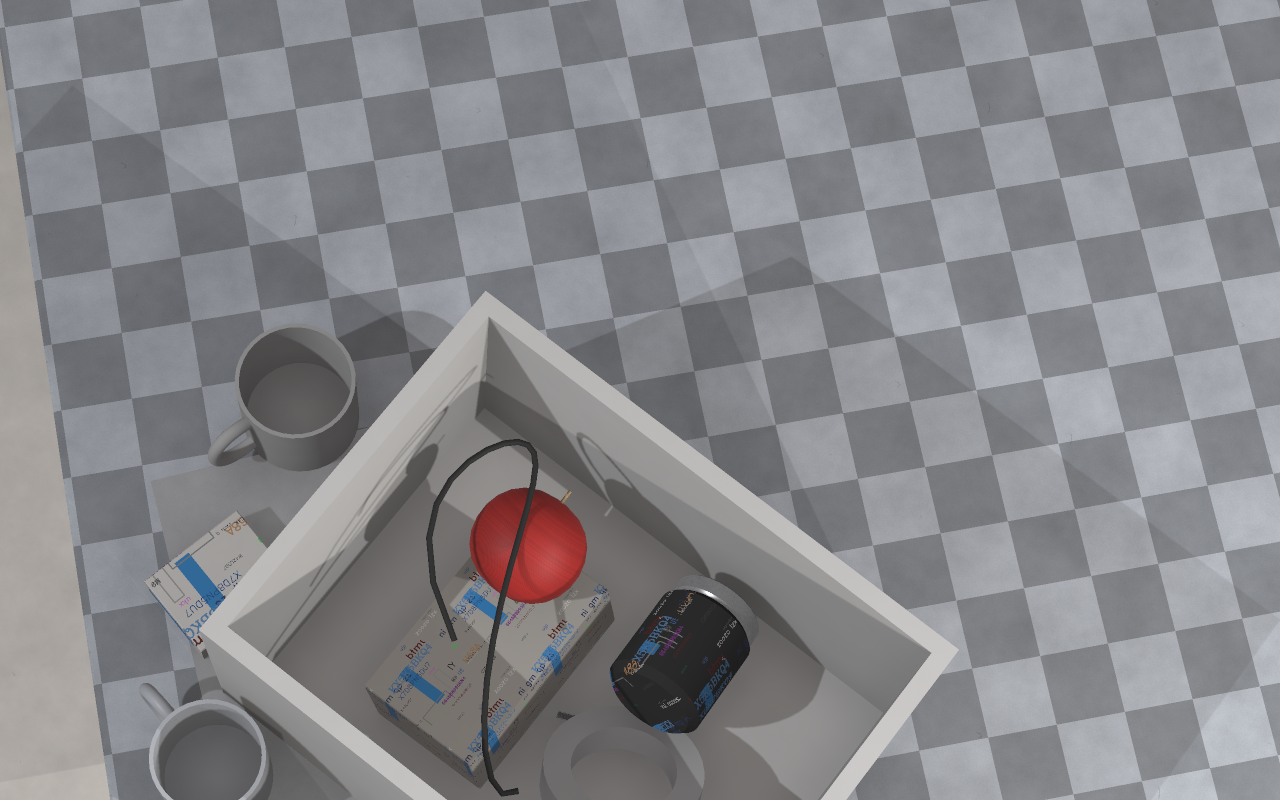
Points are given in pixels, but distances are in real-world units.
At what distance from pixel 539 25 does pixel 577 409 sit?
0.400 meters

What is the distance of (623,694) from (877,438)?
0.292 metres

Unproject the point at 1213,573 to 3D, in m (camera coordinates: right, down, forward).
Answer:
(0.431, 0.130, 2.145)

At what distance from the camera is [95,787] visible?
9.714 feet

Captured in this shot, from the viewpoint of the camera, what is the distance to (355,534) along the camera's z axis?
2031 millimetres

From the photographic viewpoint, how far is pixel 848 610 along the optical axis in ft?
6.350

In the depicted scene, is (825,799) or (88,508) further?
(88,508)

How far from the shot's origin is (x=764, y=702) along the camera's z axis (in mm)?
2091

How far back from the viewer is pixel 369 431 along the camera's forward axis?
1905 mm

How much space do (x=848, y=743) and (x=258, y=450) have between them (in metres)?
0.485

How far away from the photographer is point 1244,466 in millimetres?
2171

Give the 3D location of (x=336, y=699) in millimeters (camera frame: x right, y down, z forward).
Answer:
(-220, 217, 2070)

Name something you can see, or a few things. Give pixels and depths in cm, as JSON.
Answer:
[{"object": "mug", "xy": [207, 751], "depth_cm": 205.2}]

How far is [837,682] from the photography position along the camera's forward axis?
6.885 feet

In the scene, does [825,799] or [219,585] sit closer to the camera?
[825,799]

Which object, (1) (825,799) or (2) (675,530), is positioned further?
(2) (675,530)

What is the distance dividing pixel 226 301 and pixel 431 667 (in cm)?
34.3

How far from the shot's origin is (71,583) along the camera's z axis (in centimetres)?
302.1
